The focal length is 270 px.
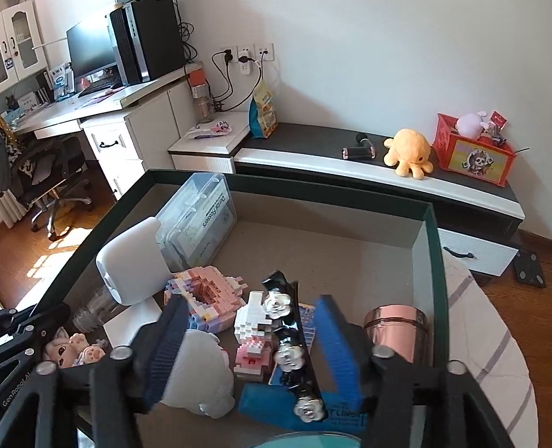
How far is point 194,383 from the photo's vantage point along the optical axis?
4.43 inches

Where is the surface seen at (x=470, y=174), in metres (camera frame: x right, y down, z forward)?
(0.782, -0.202, 0.861)

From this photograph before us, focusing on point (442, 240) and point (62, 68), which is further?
point (62, 68)

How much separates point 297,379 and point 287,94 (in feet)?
3.974

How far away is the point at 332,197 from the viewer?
22.6 cm

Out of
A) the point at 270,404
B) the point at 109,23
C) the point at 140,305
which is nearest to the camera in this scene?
the point at 270,404

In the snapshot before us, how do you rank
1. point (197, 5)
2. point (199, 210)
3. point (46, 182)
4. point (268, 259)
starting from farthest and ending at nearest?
point (46, 182)
point (197, 5)
point (268, 259)
point (199, 210)

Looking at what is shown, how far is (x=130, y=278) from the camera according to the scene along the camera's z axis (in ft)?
0.533

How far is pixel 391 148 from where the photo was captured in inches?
35.69

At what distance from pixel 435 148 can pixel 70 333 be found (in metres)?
1.291

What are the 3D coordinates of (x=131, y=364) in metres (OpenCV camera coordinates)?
(-0.043, 0.043, 0.066)

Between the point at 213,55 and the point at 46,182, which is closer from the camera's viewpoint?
the point at 213,55

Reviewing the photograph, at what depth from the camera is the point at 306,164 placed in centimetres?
94.2

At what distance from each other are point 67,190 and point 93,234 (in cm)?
190.2

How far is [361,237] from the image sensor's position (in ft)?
0.795

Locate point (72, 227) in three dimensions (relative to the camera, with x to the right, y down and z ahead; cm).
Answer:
(-132.2, 1.1, 140.6)

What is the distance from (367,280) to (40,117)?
1.873 meters

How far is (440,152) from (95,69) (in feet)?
5.789

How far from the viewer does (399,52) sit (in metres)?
0.842

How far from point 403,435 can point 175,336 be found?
83 mm

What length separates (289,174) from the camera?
97.1 cm

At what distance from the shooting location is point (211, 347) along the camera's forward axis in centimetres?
12.3

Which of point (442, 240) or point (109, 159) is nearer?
point (442, 240)
